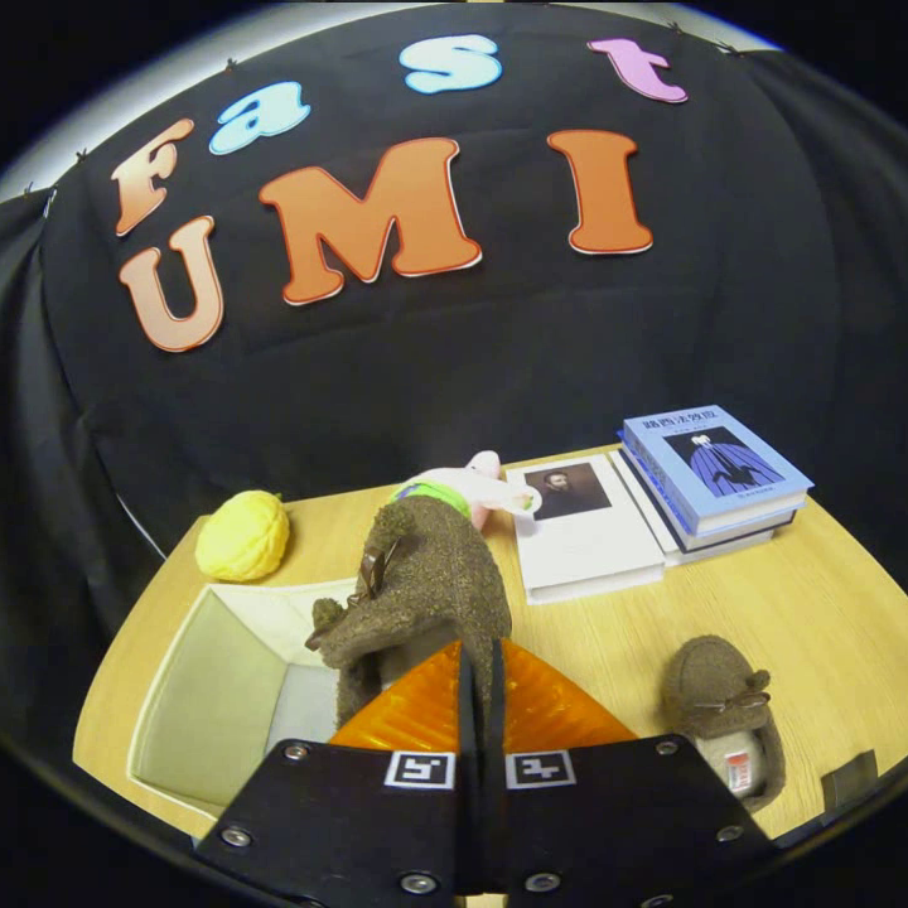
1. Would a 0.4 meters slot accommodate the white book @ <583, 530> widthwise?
yes
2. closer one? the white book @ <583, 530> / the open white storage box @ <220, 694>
The open white storage box, by the look of it.
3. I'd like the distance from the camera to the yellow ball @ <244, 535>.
It's about 21 inches away.
